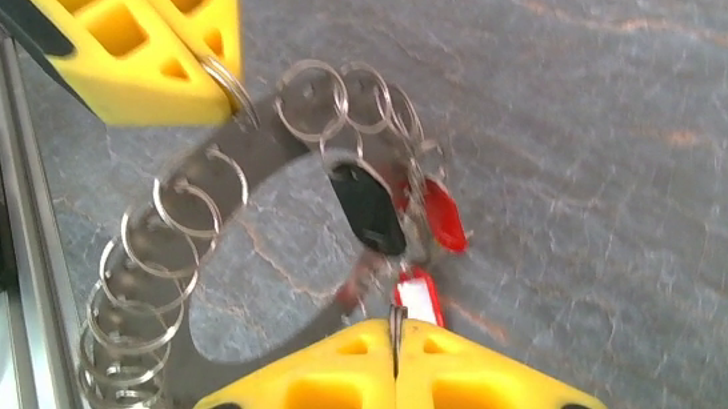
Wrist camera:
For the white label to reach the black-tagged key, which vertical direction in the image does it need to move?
Up

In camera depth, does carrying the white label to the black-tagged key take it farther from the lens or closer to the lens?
Closer

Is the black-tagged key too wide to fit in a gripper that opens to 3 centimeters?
No

